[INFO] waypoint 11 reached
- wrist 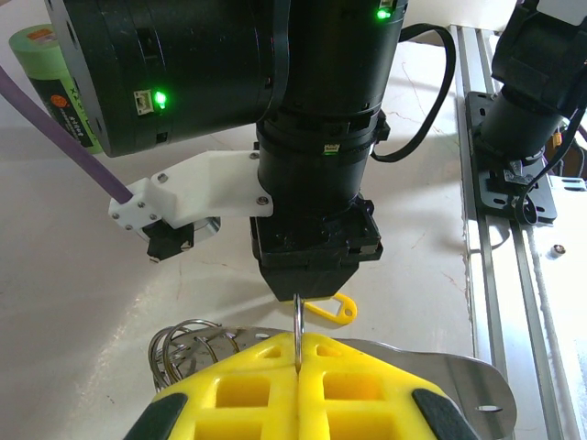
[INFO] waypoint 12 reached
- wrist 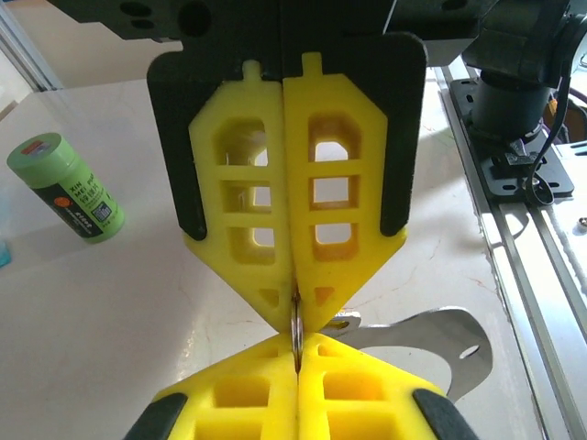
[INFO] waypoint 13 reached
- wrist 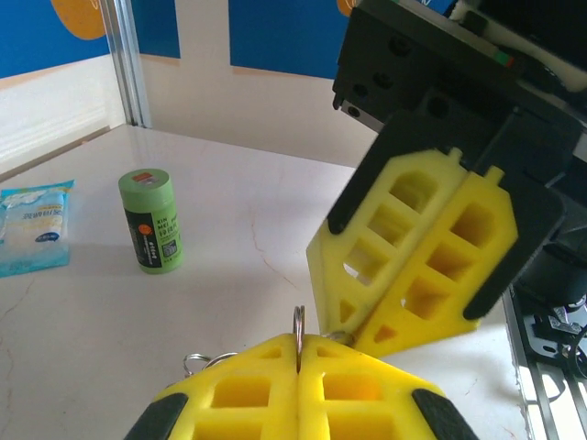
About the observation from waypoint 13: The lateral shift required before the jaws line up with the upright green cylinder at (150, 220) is one hundred forty-seven millimetres to the left.
